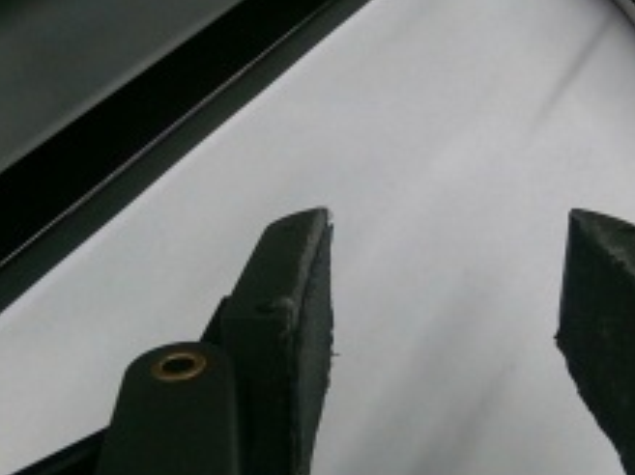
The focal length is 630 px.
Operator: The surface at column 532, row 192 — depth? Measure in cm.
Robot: 19.6 cm
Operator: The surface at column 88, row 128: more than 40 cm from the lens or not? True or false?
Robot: false
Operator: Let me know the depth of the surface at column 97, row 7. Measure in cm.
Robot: 25.8 cm
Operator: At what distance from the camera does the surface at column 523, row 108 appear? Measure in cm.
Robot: 21.7 cm
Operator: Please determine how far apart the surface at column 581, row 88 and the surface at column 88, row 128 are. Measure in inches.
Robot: 6.7 in
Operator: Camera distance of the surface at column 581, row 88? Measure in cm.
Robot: 22.1 cm
